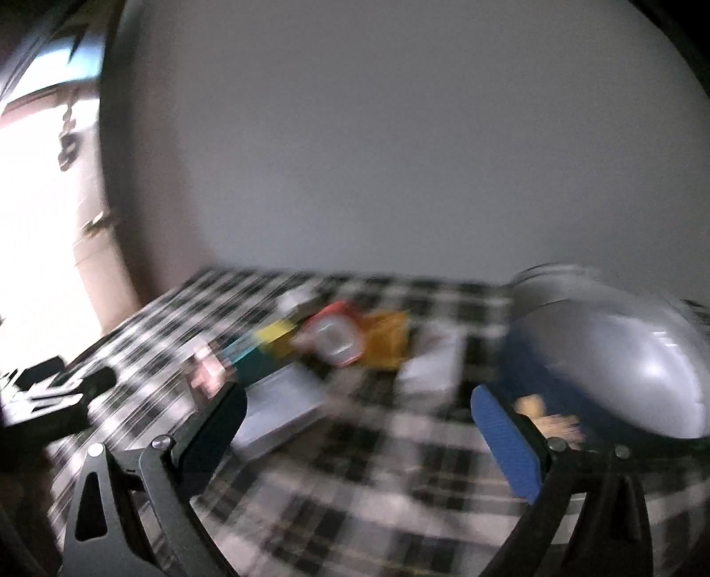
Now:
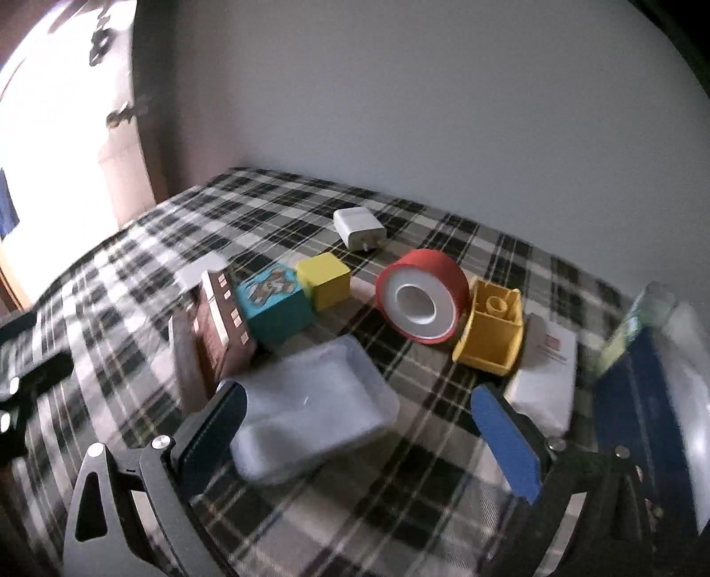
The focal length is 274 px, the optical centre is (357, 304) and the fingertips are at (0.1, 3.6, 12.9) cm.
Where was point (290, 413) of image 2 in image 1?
[261, 409]
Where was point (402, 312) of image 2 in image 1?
[328, 347]
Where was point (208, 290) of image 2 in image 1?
[202, 353]
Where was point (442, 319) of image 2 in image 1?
[354, 344]
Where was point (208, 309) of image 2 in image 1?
[203, 367]
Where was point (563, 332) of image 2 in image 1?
[455, 329]
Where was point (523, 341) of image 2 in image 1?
[411, 341]
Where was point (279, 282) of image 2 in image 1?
[249, 340]
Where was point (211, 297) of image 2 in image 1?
[206, 355]
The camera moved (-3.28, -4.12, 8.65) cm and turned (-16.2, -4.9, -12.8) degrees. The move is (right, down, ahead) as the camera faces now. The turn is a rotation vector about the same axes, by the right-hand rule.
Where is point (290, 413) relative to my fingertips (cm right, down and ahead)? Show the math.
Same point in image 1: (261, 409)
Lens distortion: significant, but it mostly cancels in the depth
With the camera's turn undone = (261, 409) rotated by (16.2, 4.9, 12.8) degrees = (280, 307)
Parallax in y = 307 - 413 = -106 px
Pixels from centre = 307 - 304 = 3 px
Depth = (focal length * move down - pixels from centre * move ahead) / parallax = (274 * (-4.12) - 3 * 8.65) / (-106) = (-1128.88 - 25.95) / (-106) = -1154.83 / (-106) = 10.9 cm
Right of the camera ~ -2.9 cm
Down from the camera ~ 4.7 cm
From the fingertips = (right, down, depth) - fingertips = (-2.9, 4.7, 10.9) - (0.1, 3.6, 12.9) = (-3.0, 1.1, -2.0) cm
Between the fingers? maybe
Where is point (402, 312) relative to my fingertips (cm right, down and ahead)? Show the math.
Same point in image 1: (328, 347)
Lens distortion: small
With the camera's turn undone = (328, 347) rotated by (16.2, 4.9, 12.8) degrees = (351, 265)
Parallax in x = 351 - 402 = -51 px
Pixels from centre = 351 - 357 = -6 px
Depth = (focal length * move right - pixels from centre * move ahead) / parallax = (274 * (-3.28) - (-6) * 8.65) / (-51) = (-898.72 - (-51.9)) / (-51) = -846.82 / (-51) = 16.6 cm
Right of the camera = (x - centre x) * depth / focal length = (402 - 357) * 16.6 / 274 = 2.7 cm
Down from the camera = (y - centre y) * depth / focal length = (312 - 304) * 16.6 / 274 = 0.5 cm
From the fingertips = (right, down, depth) - fingertips = (2.7, 0.5, 16.6) - (0.1, 3.6, 12.9) = (2.6, -3.1, 3.7) cm
Between the fingers? no
